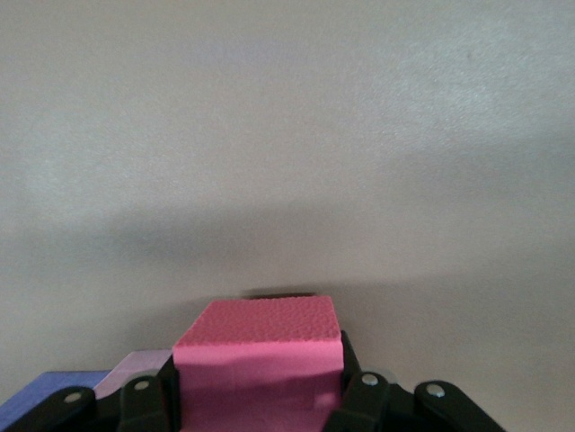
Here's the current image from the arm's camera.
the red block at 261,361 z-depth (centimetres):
12.1
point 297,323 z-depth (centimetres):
13.8
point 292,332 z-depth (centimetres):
12.9
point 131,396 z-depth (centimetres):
10.5
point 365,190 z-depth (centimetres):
18.1
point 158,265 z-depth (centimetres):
19.7
